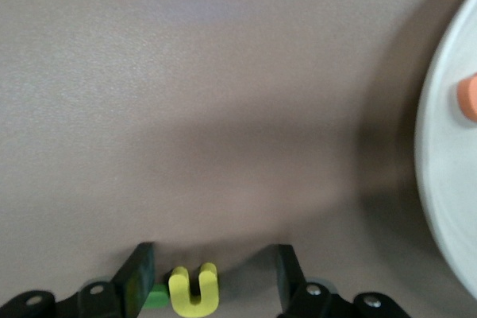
Prompt: Does the beige plate @ 450,194 lie left or right of the jaws?
Response: Right

Prompt: camera image wise should i go up or down to be aiming at the beige plate @ 450,194
Response: Up

